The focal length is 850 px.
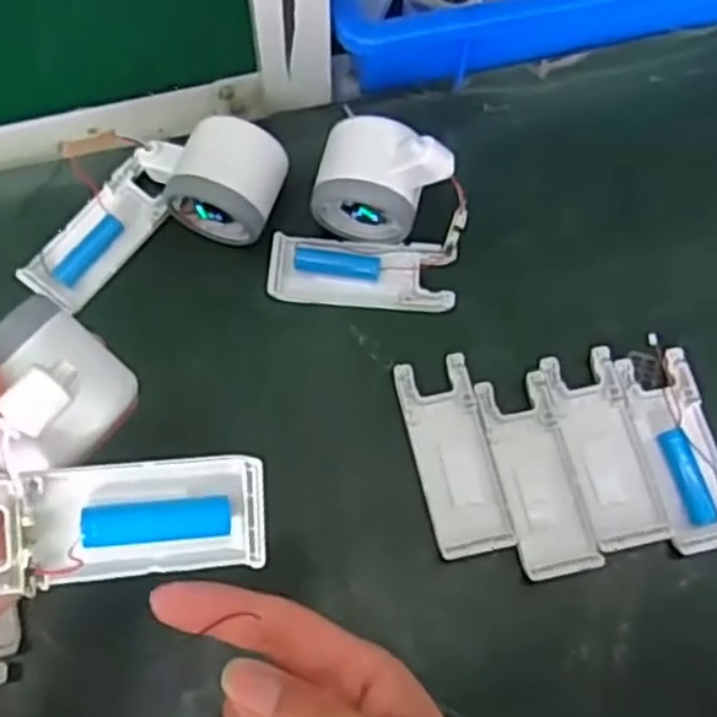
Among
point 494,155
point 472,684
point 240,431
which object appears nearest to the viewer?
point 472,684

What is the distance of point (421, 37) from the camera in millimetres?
471

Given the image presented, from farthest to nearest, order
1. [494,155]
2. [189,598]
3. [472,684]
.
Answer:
[494,155], [472,684], [189,598]

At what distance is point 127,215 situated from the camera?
1.625 ft

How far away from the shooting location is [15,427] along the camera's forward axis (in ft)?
0.880

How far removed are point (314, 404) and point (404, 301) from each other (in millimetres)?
77

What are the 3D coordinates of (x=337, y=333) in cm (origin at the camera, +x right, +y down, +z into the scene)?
(-1.3, -1.4, 48.3)

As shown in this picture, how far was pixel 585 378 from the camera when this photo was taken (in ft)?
1.549

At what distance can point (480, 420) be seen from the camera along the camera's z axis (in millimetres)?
462

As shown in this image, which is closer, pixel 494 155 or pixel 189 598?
pixel 189 598

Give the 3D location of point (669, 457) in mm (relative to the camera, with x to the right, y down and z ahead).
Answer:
(163, 52, 455)

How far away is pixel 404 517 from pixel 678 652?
0.488ft

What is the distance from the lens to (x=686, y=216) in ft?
1.732

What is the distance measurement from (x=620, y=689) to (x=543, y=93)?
34.4 centimetres

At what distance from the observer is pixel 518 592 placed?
437 mm

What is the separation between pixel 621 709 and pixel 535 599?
63 mm

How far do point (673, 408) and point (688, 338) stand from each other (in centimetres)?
4.5

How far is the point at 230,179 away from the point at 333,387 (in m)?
0.127

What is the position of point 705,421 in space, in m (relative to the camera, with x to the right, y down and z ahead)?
(0.186, 0.034, 0.465)

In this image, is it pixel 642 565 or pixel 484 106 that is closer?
pixel 642 565

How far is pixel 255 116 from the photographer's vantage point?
529 millimetres

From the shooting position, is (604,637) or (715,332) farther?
(715,332)

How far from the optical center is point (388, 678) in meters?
0.304
